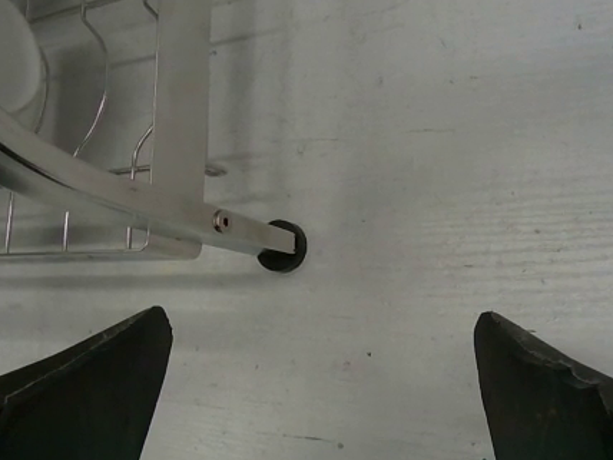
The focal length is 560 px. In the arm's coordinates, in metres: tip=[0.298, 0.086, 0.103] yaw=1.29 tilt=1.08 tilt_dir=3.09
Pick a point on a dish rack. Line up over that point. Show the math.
Dish rack: at (103, 182)
Where the gripper would land: (416, 333)
Gap right in the image ≈ -0.050 m
Gap up in the image ≈ 0.038 m
Image right, in the arm's axes = (cos(yaw), sin(yaw)) = (cos(1.29), sin(1.29)) = (0.277, 0.961)
Image up, in the arm's axes = (-sin(yaw), cos(yaw)) = (-0.961, 0.277)
Move = gap right × image right + gap up × image up = -0.050 × (0.277, 0.961) + 0.038 × (-0.961, 0.277) = (-0.050, -0.038) m
Target = tip + move = (0.298, 0.086) + (-0.050, -0.038) = (0.248, 0.048) m
Length of the move = √((-0.050)² + (-0.038)²) = 0.063 m
Lined up before moving (within 0.02 m)? 0.063 ≥ 0.02, so no
